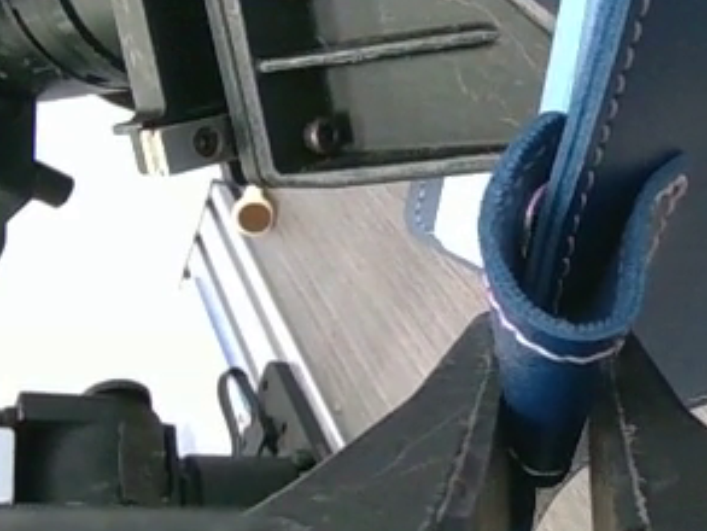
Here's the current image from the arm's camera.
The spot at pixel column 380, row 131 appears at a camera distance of 8.0 in.
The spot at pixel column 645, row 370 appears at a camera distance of 4.5 in.
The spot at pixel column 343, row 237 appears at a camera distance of 22.3 in.
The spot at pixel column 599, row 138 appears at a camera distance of 4.4 in.
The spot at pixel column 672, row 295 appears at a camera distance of 5.4 in.
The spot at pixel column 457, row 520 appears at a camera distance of 3.1 in.
